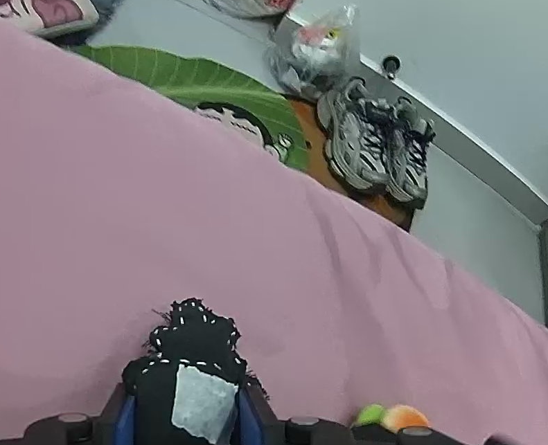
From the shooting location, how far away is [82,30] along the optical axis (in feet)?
2.918

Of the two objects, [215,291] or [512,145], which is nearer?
[215,291]

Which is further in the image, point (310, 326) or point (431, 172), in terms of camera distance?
point (431, 172)

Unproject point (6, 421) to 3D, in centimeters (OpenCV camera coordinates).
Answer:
(-8.5, 6.4, 14.0)

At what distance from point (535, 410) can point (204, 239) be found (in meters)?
0.212

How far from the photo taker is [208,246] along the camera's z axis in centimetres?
21.1

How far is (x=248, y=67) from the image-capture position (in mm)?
1069

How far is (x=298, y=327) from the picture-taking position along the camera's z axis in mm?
211

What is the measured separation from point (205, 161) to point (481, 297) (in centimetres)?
17.2

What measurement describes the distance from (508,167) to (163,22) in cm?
92.4

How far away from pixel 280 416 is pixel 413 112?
3.230 ft

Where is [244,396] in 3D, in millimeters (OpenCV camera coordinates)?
(-7, 48, 138)

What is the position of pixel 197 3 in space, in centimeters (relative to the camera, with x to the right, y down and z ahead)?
(-16.2, -51.2, 111.7)

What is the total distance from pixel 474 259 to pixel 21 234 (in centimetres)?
110.8

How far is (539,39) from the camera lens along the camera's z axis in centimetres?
103.0

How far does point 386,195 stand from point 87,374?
91.8cm

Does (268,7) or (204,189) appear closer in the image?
(204,189)

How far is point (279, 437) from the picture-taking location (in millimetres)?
105

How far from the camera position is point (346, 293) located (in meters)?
0.232

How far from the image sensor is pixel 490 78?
1138mm

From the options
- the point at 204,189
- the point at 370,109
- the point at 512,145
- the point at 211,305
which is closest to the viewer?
the point at 211,305

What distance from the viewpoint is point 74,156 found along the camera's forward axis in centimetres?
20.5

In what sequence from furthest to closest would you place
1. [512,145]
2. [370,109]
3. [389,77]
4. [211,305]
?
[512,145]
[389,77]
[370,109]
[211,305]
